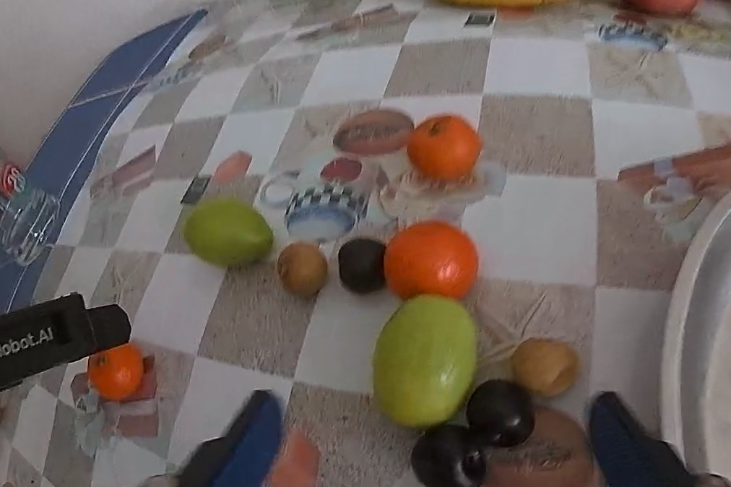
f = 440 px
<question>After releasing the orange at [427, 255], which way in the camera image should the wrist move to get to the small brown fruit at [543, 366], left or right?
[a] left [b] right</question>
<answer>[b] right</answer>
<question>Would the left arm have the shorter reach to the small brown fruit at [543, 366], if arms stood at the photo's left and right edges?
[a] yes [b] no</question>
<answer>[b] no</answer>
<question>Starting at the middle of the photo, does the path to the dark round fruit at [499, 412] head away from or towards the left border?
[a] towards [b] away from</question>
<answer>[b] away from</answer>
<question>Which of the dark round fruit at [499, 412] or the orange at [427, 255] sits with a smaller gap to the image's upper border?
[a] the dark round fruit [b] the orange</question>
<answer>[b] the orange</answer>
<question>Treating the image as a 2D array with row 0 at the bottom, is the small brown fruit at [543, 366] in a lower-numbered row than the orange at [427, 255]?
[a] no [b] yes</question>
<answer>[b] yes</answer>
